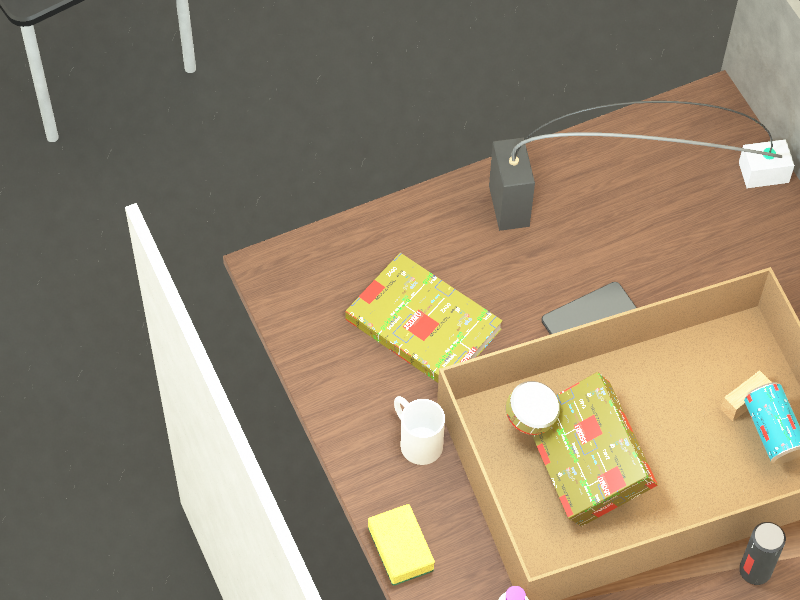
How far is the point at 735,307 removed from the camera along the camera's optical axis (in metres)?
3.460

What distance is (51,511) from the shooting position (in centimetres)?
425.7

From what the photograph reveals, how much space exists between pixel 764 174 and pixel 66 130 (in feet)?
6.185

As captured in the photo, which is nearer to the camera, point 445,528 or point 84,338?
point 445,528

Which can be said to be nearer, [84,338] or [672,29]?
[84,338]

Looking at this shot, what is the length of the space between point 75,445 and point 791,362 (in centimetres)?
167.1

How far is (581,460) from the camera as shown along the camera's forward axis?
3.238 metres

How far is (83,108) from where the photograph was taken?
4810mm

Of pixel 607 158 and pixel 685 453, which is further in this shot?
pixel 607 158

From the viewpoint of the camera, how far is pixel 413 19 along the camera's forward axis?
16.289ft

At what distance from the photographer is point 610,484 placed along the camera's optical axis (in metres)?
3.202

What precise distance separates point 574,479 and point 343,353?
1.548 feet

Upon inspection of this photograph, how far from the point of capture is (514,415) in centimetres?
323.6

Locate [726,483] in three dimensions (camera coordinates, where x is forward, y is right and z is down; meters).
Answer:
(3.307, 0.540, 0.304)

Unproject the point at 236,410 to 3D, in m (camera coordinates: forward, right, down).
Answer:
(4.389, -0.359, 0.243)

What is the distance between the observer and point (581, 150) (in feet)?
12.002

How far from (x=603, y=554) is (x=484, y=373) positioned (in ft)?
1.301
